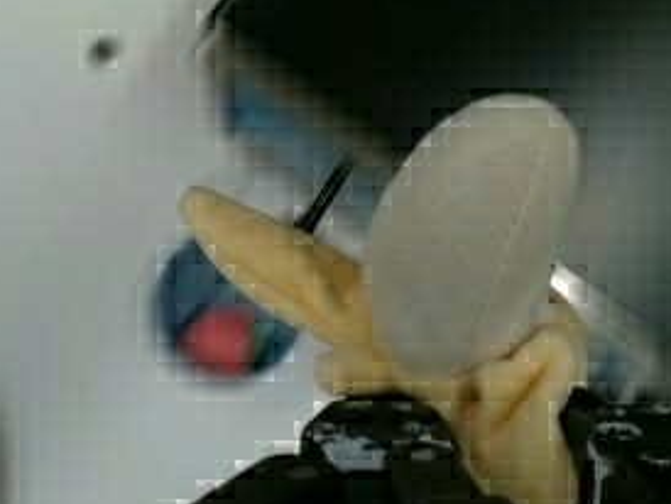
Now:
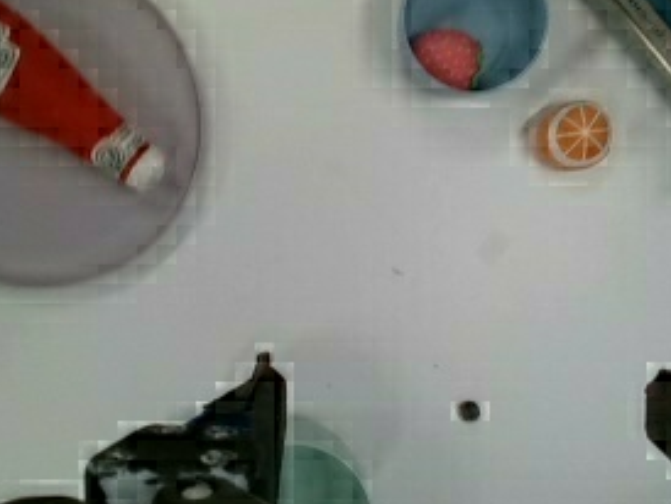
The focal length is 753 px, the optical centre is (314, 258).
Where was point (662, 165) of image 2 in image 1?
out of view
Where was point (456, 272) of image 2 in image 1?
out of view
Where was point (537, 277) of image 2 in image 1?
out of view
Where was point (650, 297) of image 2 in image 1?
out of view
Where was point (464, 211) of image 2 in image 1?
out of view
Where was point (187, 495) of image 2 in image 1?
on the gripper
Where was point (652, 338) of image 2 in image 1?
out of view
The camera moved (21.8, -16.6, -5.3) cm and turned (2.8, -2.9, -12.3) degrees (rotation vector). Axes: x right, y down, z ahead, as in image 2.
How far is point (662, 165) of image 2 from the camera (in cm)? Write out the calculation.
In image 1: out of view, so can't triangulate
Estimated depth ≈ 57.7 cm
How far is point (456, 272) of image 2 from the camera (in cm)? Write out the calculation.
In image 1: out of view, so can't triangulate
Estimated depth ≈ 58.3 cm
